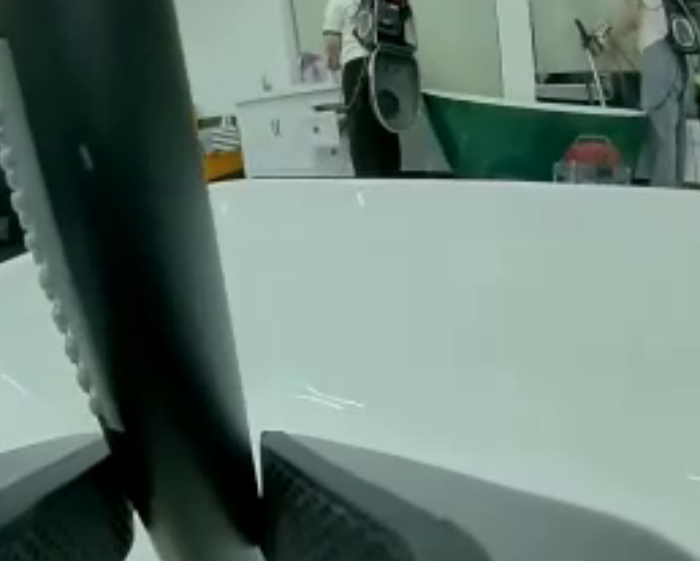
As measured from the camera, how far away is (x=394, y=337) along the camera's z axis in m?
0.645

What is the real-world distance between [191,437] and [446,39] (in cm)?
339.5

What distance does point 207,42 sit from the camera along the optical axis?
333.7 centimetres

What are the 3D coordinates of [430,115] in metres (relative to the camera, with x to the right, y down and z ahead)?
(0.512, -0.961, 2.425)

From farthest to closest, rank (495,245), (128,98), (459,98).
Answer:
(459,98) > (495,245) > (128,98)

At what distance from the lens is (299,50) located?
3205mm

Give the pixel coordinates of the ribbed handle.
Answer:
(109,275)

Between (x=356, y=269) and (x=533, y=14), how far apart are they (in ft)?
9.512

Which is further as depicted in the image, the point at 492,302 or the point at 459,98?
the point at 459,98

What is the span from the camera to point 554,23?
258.1 cm

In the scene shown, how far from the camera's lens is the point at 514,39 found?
8.483 ft

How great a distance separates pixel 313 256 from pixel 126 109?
69.9 centimetres

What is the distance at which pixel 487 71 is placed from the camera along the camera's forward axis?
2.871 metres

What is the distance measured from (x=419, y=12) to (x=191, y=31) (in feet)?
7.030

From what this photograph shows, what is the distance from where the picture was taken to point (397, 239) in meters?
0.718

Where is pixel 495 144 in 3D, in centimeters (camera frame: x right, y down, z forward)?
(82.3, -71.6, 227.4)

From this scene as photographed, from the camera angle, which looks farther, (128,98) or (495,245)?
(495,245)

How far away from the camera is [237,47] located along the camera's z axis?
328.1 centimetres
